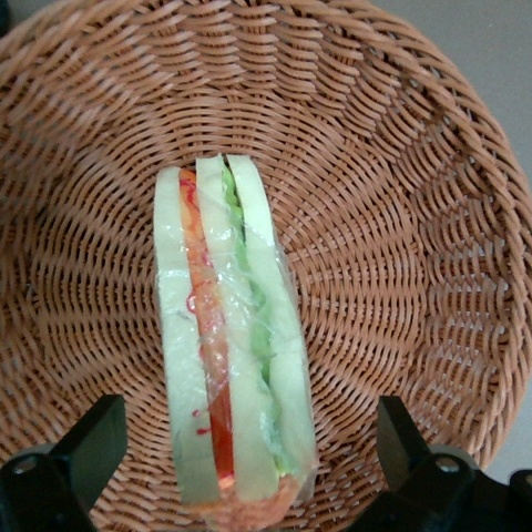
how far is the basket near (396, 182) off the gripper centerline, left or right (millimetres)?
right by 72
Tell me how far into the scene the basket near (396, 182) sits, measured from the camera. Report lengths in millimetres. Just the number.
232
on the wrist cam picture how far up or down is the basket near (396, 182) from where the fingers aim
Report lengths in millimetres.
up by 88
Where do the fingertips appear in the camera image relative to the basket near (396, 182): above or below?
below
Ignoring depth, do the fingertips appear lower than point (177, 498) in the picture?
no
